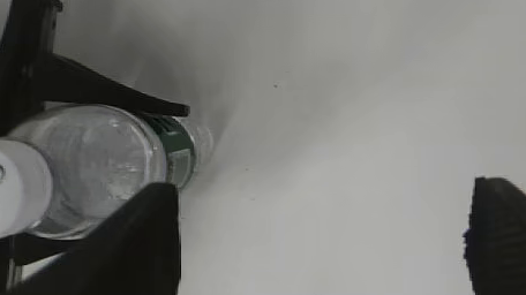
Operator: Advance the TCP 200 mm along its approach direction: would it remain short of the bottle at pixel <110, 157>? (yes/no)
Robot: no
